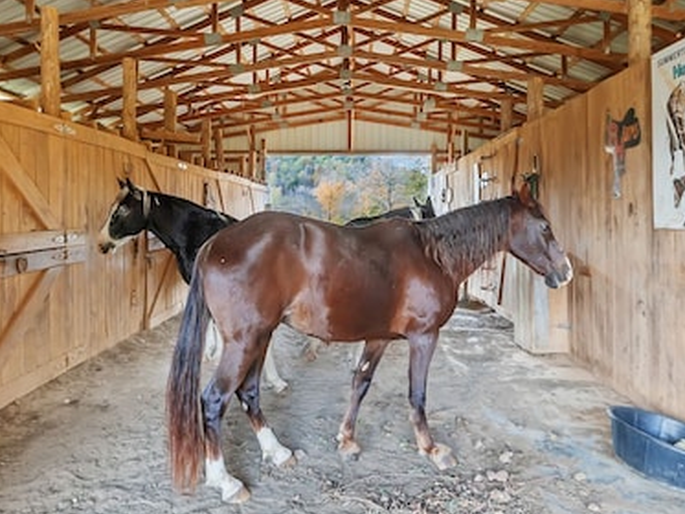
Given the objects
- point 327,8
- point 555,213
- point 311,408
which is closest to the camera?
point 311,408

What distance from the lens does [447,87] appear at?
12100mm

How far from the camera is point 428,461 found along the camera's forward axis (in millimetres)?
2864

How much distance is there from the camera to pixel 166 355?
17.0 feet

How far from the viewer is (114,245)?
15.5ft

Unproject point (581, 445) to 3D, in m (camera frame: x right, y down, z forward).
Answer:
(1.35, 1.07, 3.08)

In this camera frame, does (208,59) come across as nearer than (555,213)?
No

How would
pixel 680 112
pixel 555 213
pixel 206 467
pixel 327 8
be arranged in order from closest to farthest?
1. pixel 206 467
2. pixel 680 112
3. pixel 555 213
4. pixel 327 8

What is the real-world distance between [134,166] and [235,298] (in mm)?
3880

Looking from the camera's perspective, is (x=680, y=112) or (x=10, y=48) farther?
(x=10, y=48)

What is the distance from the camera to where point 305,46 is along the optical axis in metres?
13.1

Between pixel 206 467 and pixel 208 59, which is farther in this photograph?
pixel 208 59

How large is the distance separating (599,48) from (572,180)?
220 inches

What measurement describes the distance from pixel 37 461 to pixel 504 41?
8.44 meters

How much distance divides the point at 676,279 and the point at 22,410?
169 inches

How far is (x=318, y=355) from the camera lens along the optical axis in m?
5.19

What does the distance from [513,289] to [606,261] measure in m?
2.10

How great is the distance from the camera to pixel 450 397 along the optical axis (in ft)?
12.9

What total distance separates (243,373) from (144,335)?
3925 mm

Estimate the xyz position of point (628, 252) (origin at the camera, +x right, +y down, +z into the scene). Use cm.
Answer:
(202, -4, 379)

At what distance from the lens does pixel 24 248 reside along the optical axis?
3.65 meters

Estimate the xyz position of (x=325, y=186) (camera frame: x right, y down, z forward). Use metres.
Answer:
(-0.88, -3.63, 26.56)

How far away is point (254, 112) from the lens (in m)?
16.1
